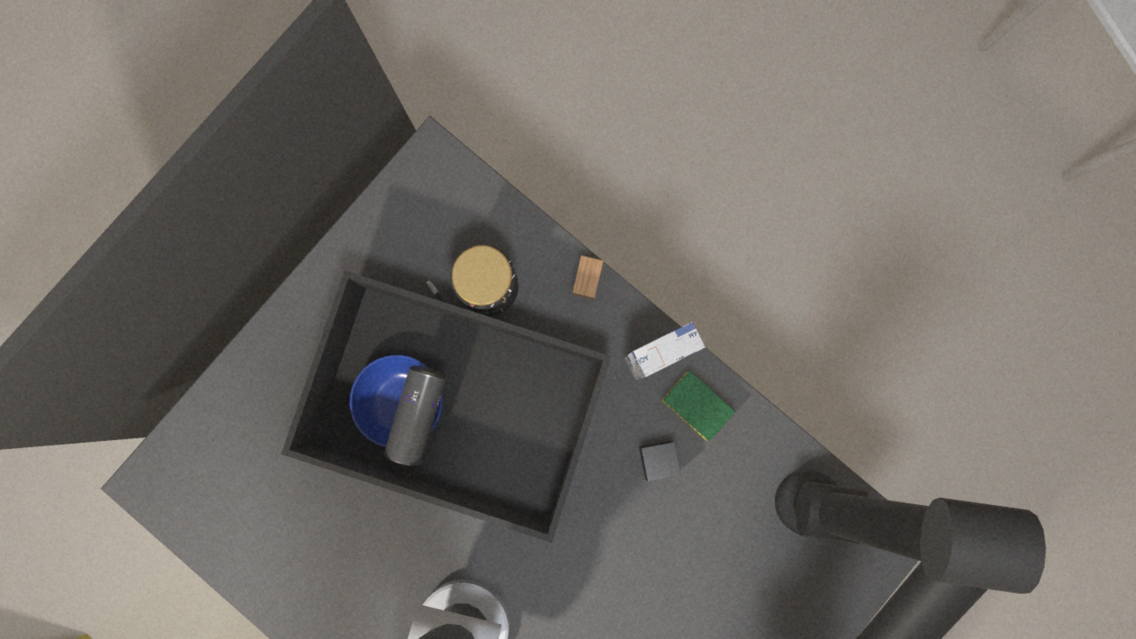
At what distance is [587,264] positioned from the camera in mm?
1403

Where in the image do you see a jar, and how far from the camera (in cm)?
(485, 280), 129.7 cm

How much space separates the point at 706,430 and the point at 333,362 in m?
0.540

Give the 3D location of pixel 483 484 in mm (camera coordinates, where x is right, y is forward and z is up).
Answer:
(-123, 1404, -239)

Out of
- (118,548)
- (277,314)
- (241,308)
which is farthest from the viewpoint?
(118,548)

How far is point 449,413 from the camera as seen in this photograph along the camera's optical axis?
55.62 inches

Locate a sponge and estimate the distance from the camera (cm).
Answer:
(698, 406), 138.8 cm

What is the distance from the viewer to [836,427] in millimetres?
2314

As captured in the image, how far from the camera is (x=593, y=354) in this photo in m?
1.304

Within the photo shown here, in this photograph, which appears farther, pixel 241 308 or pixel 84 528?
pixel 84 528

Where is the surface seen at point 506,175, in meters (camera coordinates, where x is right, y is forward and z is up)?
(-0.151, 2.363, 0.352)

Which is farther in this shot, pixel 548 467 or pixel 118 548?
pixel 118 548

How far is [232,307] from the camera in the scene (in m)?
1.660

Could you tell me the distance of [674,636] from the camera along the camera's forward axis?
54.72 inches

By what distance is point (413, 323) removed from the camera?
142.4 centimetres

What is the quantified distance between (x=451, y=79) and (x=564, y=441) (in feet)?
4.172

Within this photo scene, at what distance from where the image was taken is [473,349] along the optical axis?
4.662 ft

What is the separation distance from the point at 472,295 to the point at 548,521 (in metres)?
0.355

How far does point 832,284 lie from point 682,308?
36.6 cm
